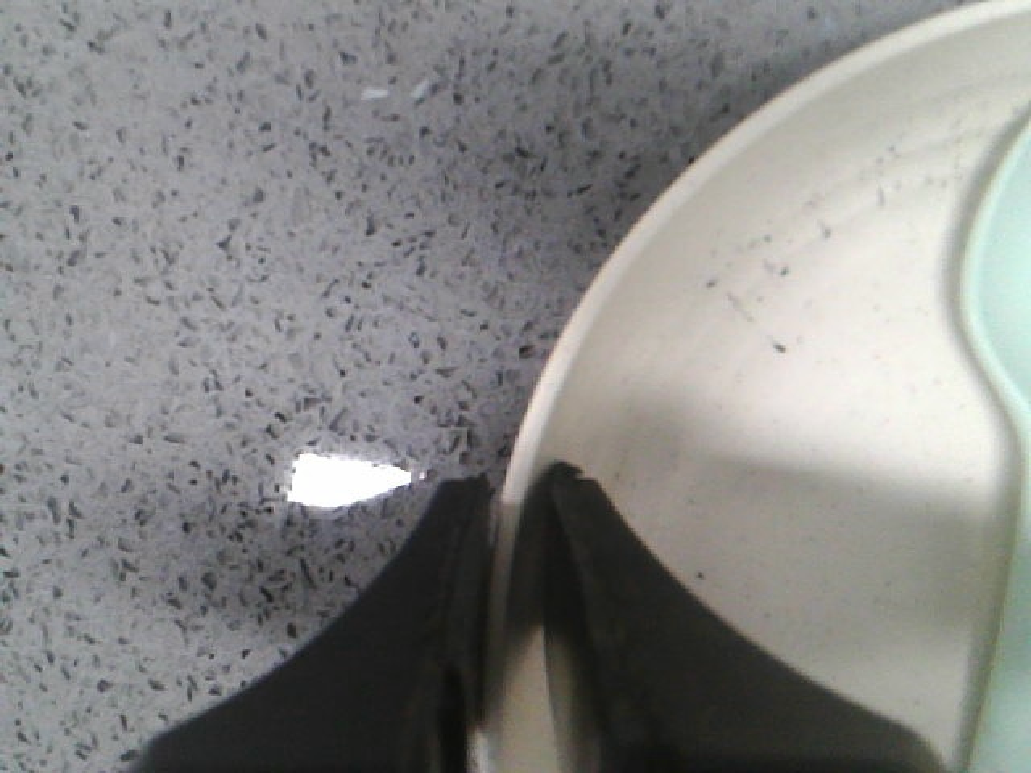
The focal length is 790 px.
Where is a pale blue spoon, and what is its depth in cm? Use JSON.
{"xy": [996, 272], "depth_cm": 13.3}
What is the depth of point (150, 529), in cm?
14.3
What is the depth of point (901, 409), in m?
0.136
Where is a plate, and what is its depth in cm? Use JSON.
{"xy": [764, 379], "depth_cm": 13.7}
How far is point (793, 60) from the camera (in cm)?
13.6
